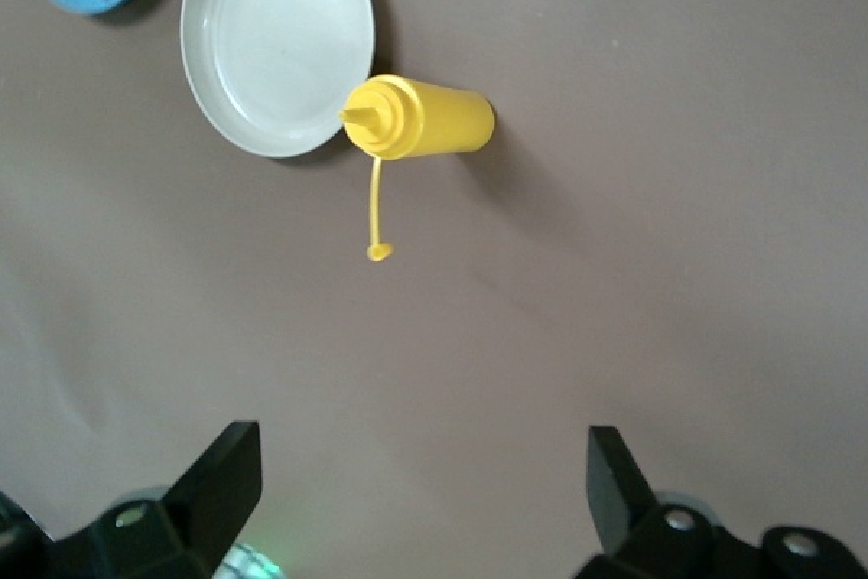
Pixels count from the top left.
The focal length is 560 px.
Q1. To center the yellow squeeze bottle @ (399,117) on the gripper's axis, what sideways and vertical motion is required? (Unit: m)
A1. It's 0.026 meters to the left and 0.108 meters up in the gripper's frame.

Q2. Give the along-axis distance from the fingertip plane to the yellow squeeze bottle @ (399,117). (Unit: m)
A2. Around 0.173 meters to go.

